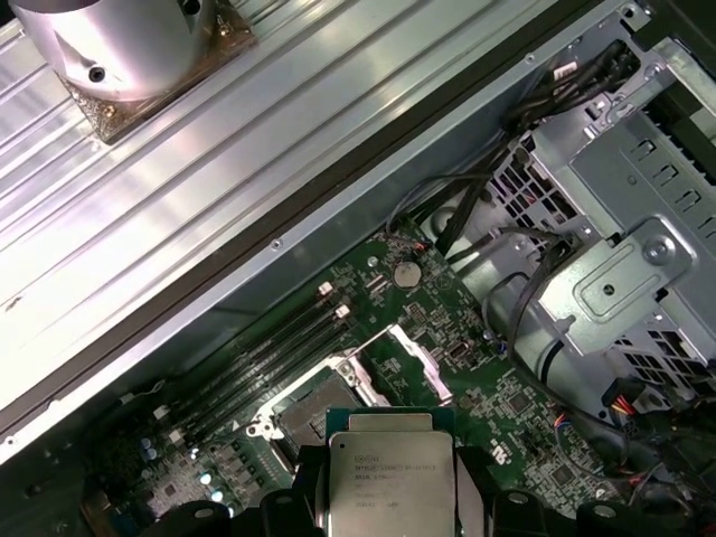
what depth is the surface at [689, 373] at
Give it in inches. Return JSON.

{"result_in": 10.4}

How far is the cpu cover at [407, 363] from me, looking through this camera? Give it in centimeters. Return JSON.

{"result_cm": 32.7}

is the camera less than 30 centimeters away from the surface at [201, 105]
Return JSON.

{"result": false}

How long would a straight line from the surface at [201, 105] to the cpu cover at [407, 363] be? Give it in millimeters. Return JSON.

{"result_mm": 279}

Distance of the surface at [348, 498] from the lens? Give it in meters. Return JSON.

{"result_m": 0.148}

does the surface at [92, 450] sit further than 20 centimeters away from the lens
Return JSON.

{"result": true}

